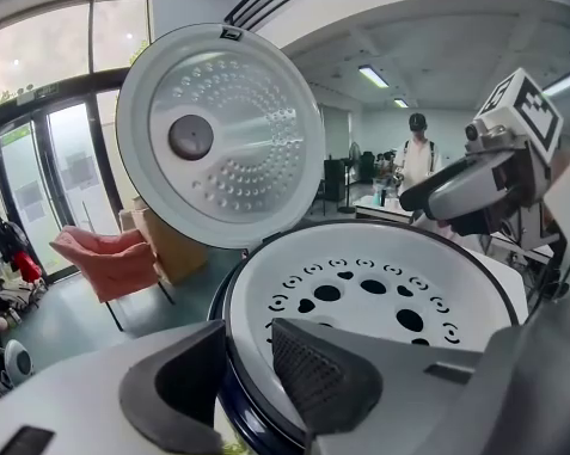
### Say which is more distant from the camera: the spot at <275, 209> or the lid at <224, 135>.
the spot at <275, 209>

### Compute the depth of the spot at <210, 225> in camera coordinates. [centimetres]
roughly 17.1 centimetres

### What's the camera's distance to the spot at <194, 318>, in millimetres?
roughly 1182 millimetres

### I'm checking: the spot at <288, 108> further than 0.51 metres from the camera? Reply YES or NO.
NO

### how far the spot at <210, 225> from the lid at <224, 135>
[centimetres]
roughly 9.9 centimetres

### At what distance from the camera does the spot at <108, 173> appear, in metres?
roughly 1.713 metres

